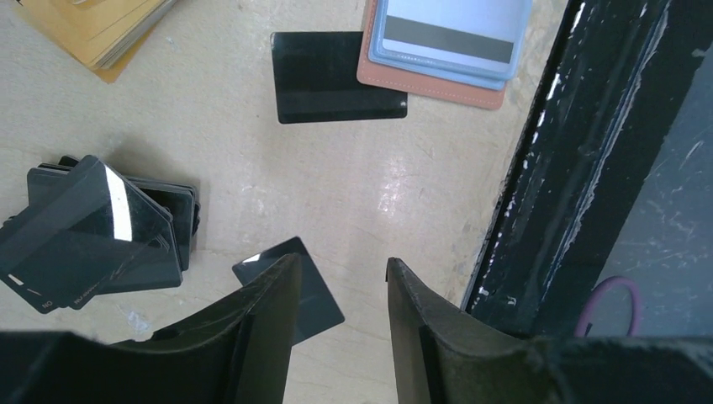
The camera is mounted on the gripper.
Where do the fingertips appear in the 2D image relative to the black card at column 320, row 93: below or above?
below
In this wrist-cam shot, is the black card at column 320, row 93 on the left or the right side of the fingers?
left
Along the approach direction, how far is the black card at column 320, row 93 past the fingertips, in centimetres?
approx. 12.4 centimetres
